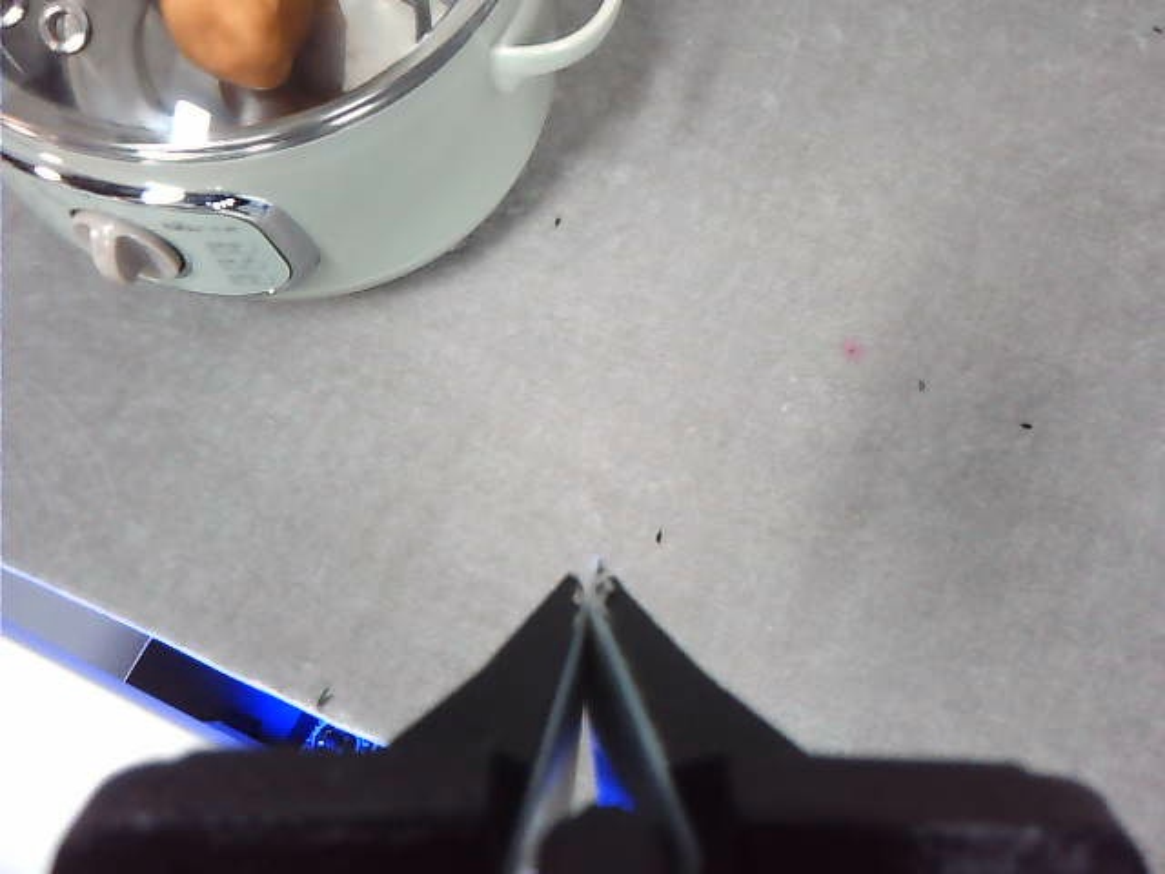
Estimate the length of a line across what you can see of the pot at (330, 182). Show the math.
True size ≈ 12.2 cm
Edges: (310, 37), (310, 295)
Apparent size = 295 - 37 = 258 px
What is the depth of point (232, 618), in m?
0.37
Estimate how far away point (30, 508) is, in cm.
37.3
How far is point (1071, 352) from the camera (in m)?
0.41
